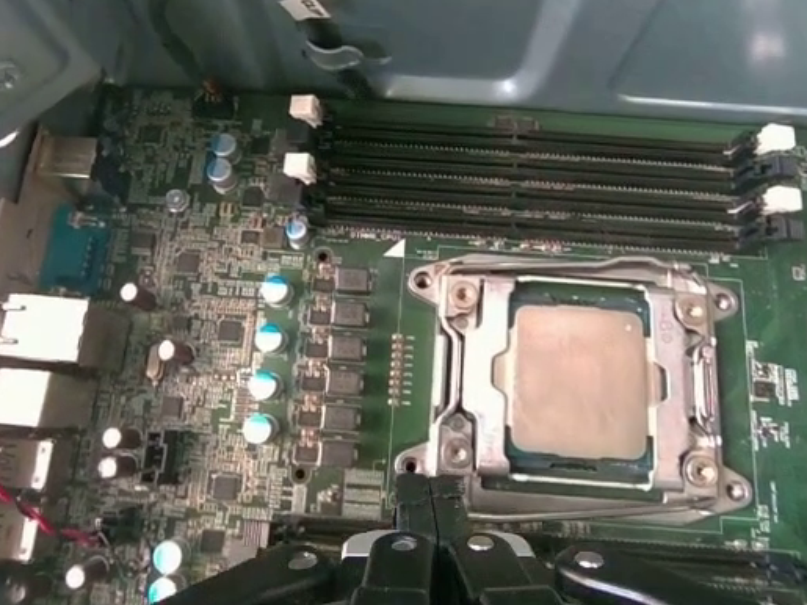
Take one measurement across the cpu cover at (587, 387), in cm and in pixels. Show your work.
Real size ≈ 8.3 cm
Endpoints: (433, 387), (716, 387)
Apparent size = 716 − 433 = 283 px
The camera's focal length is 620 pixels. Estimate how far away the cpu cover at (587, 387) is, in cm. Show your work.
Depth = focal length × real size ÷ apparent size = 620 × 8.3 ÷ 283 = 18.2 cm
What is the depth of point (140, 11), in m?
0.171
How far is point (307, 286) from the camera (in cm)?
19.6
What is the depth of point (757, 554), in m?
0.172
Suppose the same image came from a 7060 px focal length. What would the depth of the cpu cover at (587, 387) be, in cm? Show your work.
Depth = focal length × real size ÷ apparent size = 7060 × 8.3 ÷ 283 = 207.1 cm
